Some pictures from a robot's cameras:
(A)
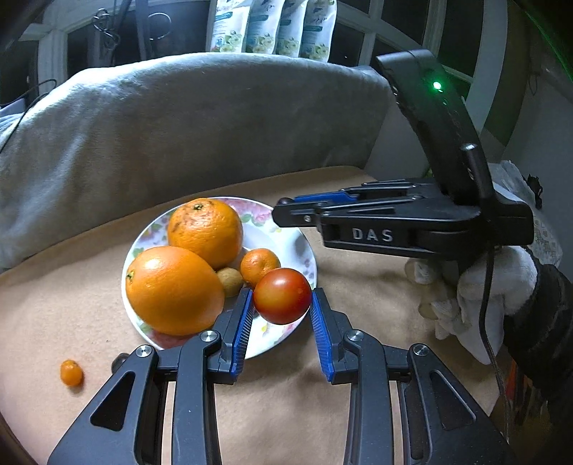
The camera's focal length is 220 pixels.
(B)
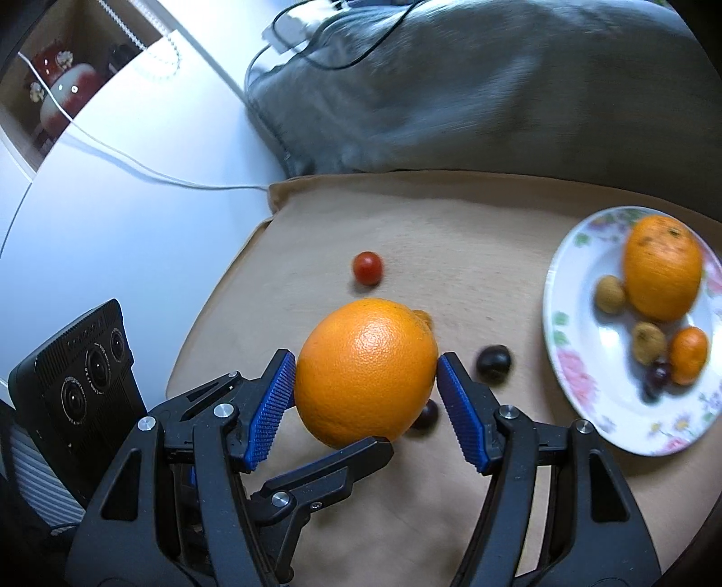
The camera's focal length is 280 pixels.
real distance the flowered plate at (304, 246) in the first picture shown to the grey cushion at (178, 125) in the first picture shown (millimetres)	181
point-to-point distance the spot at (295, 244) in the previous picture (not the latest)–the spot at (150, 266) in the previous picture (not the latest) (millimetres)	136
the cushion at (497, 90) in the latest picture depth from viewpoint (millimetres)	155
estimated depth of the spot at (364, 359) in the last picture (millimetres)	102
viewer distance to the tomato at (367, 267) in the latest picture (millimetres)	252
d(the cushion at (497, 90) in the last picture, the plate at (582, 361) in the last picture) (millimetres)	199
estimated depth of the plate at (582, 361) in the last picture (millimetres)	125
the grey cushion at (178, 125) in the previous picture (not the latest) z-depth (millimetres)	190
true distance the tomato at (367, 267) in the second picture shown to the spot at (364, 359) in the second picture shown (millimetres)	156
